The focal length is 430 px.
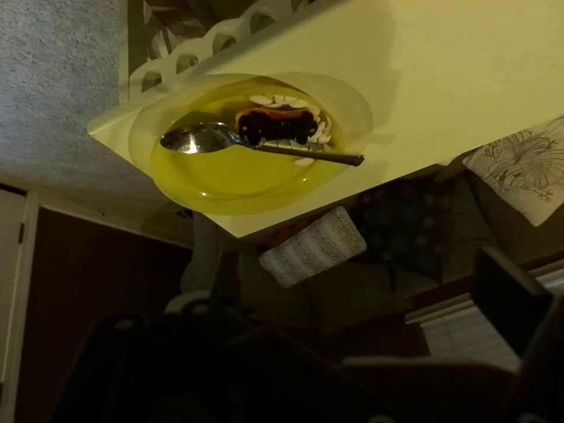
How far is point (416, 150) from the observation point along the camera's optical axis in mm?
472

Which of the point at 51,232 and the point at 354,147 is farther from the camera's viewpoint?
the point at 51,232

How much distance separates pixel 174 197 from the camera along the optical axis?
0.449 metres

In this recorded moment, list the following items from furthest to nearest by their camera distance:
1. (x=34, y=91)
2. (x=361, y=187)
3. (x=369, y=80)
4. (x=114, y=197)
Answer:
(x=114, y=197)
(x=34, y=91)
(x=361, y=187)
(x=369, y=80)

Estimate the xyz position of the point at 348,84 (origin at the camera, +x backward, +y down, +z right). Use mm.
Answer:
(-375, -110, 58)

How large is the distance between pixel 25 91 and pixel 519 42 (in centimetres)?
183.1

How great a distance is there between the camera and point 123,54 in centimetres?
44.0

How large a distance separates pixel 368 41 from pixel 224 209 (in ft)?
0.760

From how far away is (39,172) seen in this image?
209.7cm

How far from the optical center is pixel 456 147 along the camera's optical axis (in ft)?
1.569

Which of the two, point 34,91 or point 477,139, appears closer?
point 477,139

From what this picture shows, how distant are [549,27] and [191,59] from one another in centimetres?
30.0

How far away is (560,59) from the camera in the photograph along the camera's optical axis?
1.286 feet

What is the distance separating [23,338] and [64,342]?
170mm

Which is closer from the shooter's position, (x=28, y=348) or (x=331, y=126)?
(x=331, y=126)

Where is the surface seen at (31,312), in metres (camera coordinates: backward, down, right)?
(-1.855, 0.437, -1.085)

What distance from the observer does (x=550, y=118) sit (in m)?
0.464

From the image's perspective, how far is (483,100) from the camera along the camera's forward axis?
1.383ft

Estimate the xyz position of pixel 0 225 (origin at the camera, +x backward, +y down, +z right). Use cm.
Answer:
(-196.7, 6.6, -129.2)

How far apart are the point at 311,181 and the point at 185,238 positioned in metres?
2.495

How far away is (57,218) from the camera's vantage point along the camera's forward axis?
2.207 metres

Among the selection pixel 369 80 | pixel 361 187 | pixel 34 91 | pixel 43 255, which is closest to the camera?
pixel 369 80

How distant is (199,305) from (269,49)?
0.260 m
